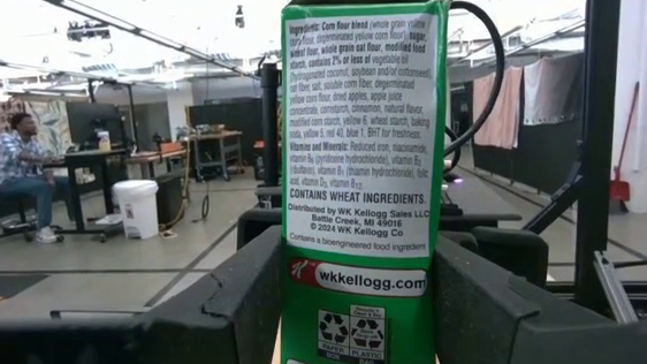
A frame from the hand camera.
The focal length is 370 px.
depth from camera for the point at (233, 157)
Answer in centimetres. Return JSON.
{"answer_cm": 620.3}
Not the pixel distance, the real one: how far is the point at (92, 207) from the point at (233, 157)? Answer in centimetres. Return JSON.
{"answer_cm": 226.6}
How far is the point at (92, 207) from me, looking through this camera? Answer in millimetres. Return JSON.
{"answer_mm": 4550}
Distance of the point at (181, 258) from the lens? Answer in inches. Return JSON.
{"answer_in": 133.1}
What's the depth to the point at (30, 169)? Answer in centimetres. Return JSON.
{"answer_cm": 389.7}
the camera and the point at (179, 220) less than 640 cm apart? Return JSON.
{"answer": true}
